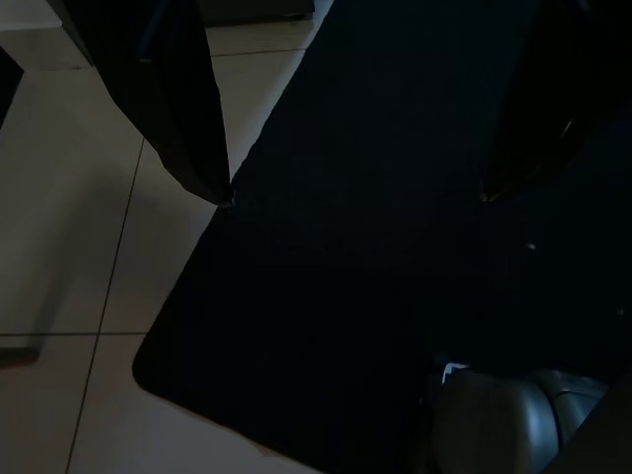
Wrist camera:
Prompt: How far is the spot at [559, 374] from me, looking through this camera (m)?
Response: 0.256 m

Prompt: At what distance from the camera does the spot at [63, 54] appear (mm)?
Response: 921 mm

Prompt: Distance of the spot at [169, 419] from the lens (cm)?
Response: 59.9 cm

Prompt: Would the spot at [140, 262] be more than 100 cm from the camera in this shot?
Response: no

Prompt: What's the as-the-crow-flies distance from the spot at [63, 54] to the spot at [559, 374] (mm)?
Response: 1082 mm

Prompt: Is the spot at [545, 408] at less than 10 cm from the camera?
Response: no

